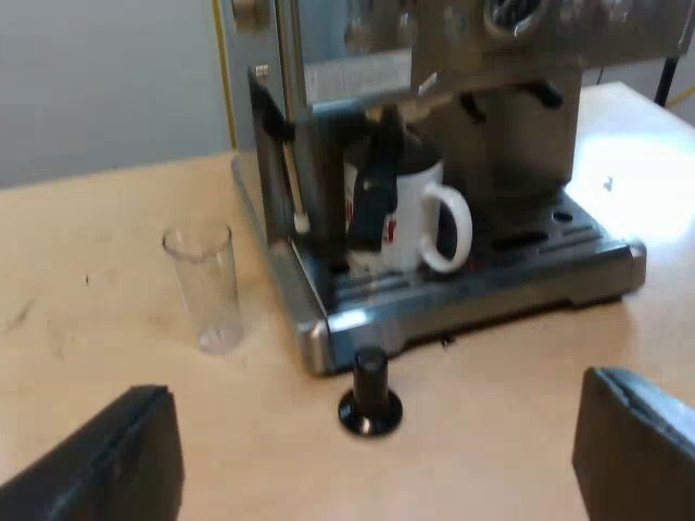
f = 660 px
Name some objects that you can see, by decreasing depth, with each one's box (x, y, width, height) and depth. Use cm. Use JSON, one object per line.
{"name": "clear glass", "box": [163, 223, 80, 131], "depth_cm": 53.9}
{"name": "white mug", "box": [344, 161, 128, 113], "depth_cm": 53.3}
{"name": "black coffee tamper", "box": [338, 347, 65, 90], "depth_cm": 48.9}
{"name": "silver espresso machine", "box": [225, 0, 470, 374], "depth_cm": 44.6}

